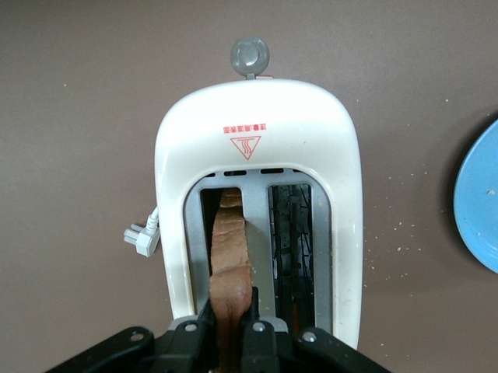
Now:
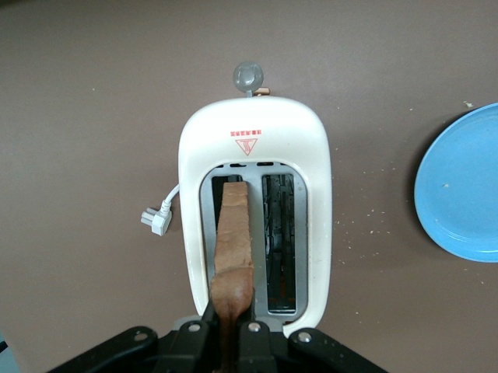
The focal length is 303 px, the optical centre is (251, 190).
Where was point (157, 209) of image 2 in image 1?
[143, 226]
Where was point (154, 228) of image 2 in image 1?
[139, 248]
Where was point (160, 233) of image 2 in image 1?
[147, 254]
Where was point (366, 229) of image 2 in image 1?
[392, 246]
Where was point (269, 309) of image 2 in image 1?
hidden
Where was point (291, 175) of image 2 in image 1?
[307, 184]
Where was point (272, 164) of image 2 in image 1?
[282, 171]
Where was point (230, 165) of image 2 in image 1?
[224, 174]
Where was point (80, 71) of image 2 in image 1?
[49, 64]
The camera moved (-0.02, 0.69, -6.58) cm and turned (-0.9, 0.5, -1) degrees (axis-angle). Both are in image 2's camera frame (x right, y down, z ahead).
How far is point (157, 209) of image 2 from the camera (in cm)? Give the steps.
Same point in image 1: (143, 226)
Lens distortion: small
With the camera's turn undone = (143, 226) rotated by (0.9, -0.5, 1) degrees = (140, 219)
Parallax in x = 140 − 157 = -17 px
Pixels from centre = 140 − 251 = -111 px
Depth = (focal length × move right − pixels from centre × move ahead) / parallax = (303 × (-0.02) − (-111) × (-6.58)) / (-17) = (-6.06 − 730.38) / (-17) = -736.44 / (-17) = 43.3 cm
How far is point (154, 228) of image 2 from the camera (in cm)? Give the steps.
Same point in image 1: (139, 248)
Lens distortion: small
With the camera's turn undone = (139, 248) rotated by (0.9, -0.5, 1) degrees = (135, 241)
Parallax in x = 135 − 154 = -19 px
Pixels from centre = 135 − 251 = -116 px
Depth = (focal length × move right − pixels from centre × move ahead) / parallax = (303 × (-0.02) − (-116) × (-6.58)) / (-19) = (-6.06 − 763.28) / (-19) = -769.34 / (-19) = 40.5 cm
